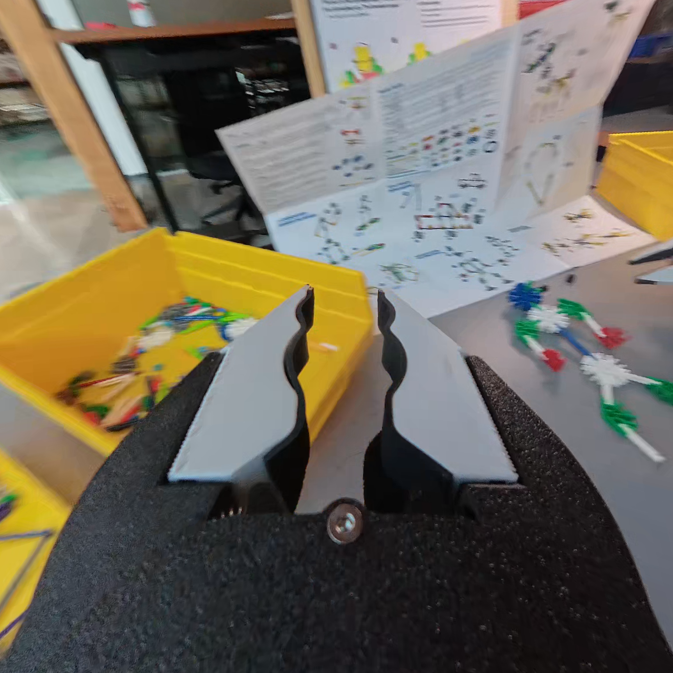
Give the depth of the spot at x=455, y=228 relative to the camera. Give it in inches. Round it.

approx. 21 inches

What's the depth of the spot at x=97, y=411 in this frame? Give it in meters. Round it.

approx. 0.32 meters

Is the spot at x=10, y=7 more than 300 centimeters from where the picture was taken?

nope

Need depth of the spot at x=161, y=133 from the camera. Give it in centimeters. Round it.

approx. 349 centimeters

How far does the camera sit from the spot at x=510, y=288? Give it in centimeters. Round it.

approx. 41 centimeters

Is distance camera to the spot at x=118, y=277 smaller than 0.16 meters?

nope

